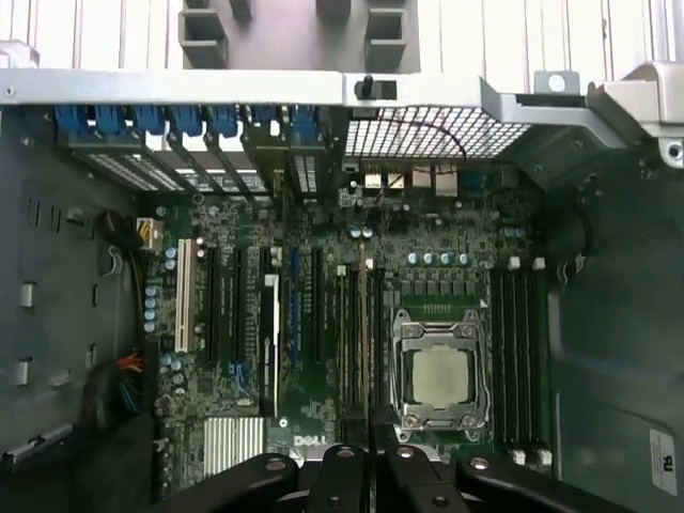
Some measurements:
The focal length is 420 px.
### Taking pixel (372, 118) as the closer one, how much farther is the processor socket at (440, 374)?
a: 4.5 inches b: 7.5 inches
a

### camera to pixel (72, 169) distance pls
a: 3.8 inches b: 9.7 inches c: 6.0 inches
b

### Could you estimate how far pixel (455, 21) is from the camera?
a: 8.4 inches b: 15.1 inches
b

